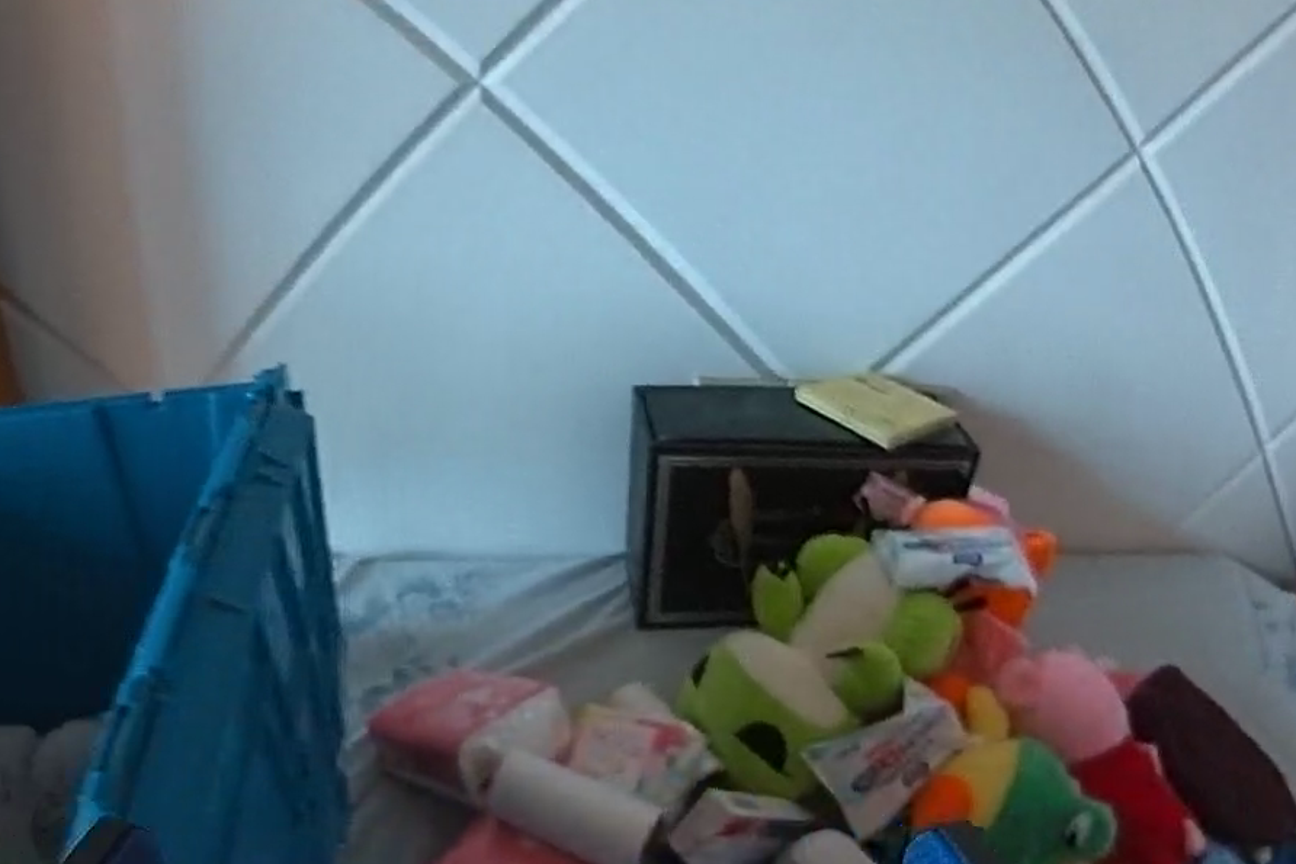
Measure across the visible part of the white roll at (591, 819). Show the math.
True size ≈ 9.9 cm
Opposite edges: (495, 777), (645, 844)
Apparent size = √((645 − 495)² + (844 − 777)²) = 164 px
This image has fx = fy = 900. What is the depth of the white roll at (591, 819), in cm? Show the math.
Depth = focal length × true size ÷ apparent size = 900 × 9.9 ÷ 164 = 54.3 cm
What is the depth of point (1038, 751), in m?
0.492
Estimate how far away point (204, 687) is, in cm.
29.9
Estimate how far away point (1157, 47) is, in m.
0.573
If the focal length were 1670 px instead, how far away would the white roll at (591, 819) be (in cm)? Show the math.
Depth = focal length × true size ÷ apparent size = 1670 × 9.9 ÷ 164 = 100.8 cm
